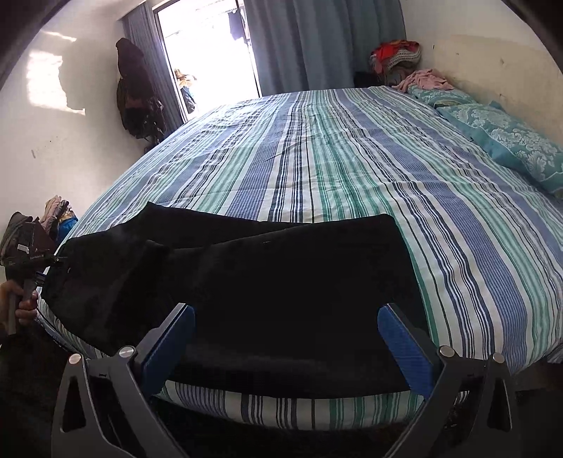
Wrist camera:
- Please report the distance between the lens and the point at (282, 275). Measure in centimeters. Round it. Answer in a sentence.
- Measured from the camera, the point at (282, 275) is 21 cm away.
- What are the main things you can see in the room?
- Bed, black cloth, pillows, curtains, hanging clothes
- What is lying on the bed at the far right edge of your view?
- It is a teal pillow with a pale pattern.
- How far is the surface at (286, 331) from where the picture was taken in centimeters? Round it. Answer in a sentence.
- The image puts the surface at (286, 331) at a depth of 17 cm.
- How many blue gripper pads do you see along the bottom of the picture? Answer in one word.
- Two
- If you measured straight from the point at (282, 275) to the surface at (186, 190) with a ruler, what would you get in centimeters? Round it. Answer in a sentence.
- distance from the point at (282, 275) to the surface at (186, 190) is roughly 33 cm
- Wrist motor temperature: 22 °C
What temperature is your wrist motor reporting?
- 22 °C
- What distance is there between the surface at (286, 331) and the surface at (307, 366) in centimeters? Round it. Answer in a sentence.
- distance from the surface at (286, 331) to the surface at (307, 366) is roughly 3 cm
